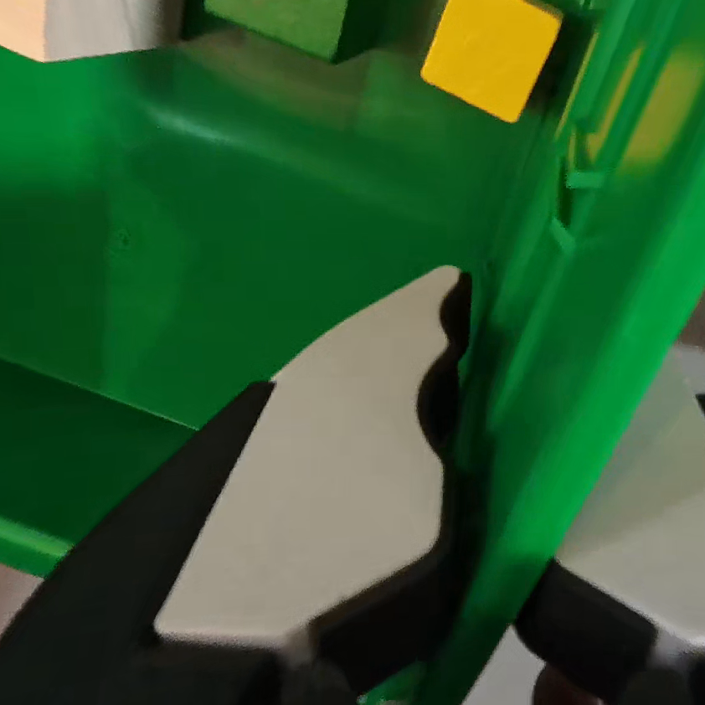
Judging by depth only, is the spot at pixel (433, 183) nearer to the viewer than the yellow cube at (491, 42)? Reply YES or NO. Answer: NO
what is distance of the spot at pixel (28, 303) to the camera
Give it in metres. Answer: 0.211 m.
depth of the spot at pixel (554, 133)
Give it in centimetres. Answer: Close to 11.5 cm.
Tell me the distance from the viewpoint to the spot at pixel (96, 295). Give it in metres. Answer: 0.202 m, roughly.
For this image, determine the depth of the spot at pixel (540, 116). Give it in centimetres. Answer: It's about 13.5 cm away.
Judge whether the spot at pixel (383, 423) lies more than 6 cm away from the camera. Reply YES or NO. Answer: YES
